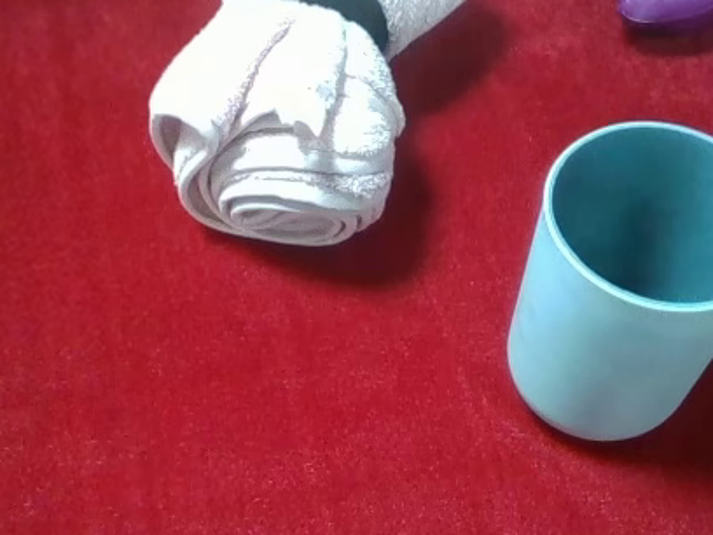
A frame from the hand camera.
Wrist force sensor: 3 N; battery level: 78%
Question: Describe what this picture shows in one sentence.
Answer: A rolled white towel with a dark band around it and a light blue cup rest on a red fabric-like surface, with part of a shiny purple object at the top right edge.

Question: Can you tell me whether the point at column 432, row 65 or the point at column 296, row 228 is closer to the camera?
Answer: point at column 296, row 228

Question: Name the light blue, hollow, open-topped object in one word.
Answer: Cup

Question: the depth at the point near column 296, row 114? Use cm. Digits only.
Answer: 35.7

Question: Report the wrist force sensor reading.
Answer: 3 N

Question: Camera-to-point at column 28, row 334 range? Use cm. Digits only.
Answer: 39.4

